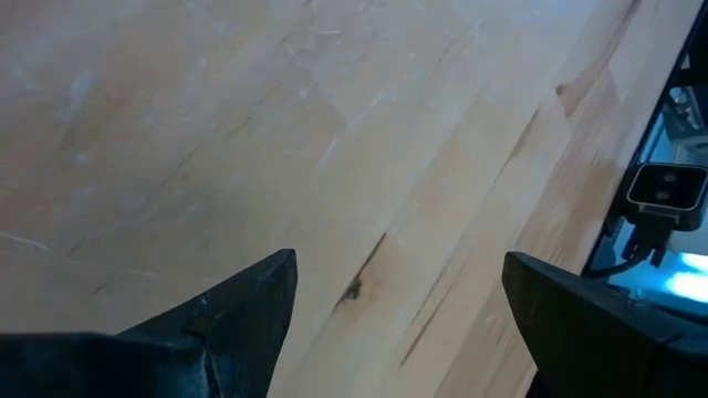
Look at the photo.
distance camera to point (646, 248) - 26.1 cm
more remote of point (231, 103) and point (322, 332) - point (322, 332)
nearest to cam (point (149, 34)|point (511, 334)) - point (149, 34)
depth of point (43, 156) - 8.4 cm
distance from camera to point (206, 280) - 10.9 cm
